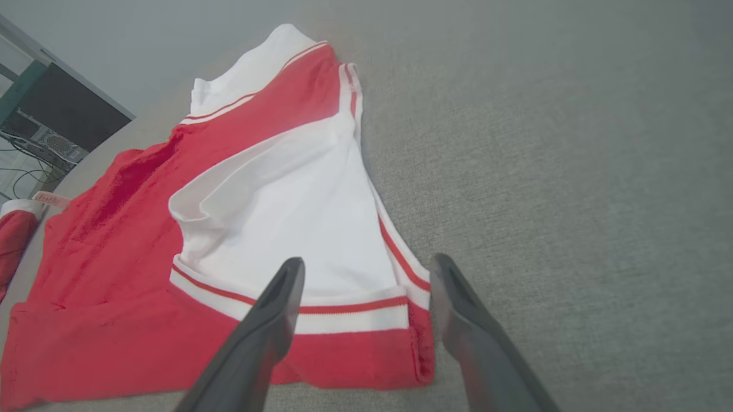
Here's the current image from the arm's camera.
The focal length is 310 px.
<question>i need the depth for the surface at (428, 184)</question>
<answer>~15.9 cm</answer>
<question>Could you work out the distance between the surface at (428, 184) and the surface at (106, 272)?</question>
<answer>~27.2 cm</answer>
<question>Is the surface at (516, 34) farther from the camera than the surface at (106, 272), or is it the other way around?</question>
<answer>The surface at (106, 272)</answer>
